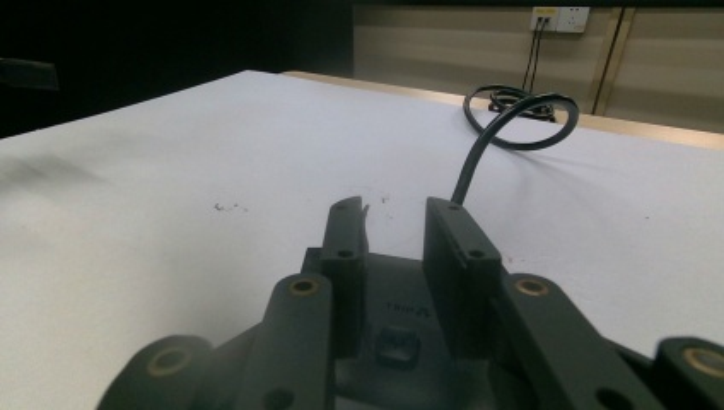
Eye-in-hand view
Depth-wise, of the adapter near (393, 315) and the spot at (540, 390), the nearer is the spot at (540, 390).
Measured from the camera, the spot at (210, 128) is 43.7 cm away.
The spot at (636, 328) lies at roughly 17.7 cm from the camera.
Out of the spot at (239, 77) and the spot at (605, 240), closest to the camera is the spot at (605, 240).
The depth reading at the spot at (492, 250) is 7.8 cm.
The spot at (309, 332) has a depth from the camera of 6.0 cm.
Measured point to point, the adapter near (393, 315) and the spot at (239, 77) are 61.2 cm apart.
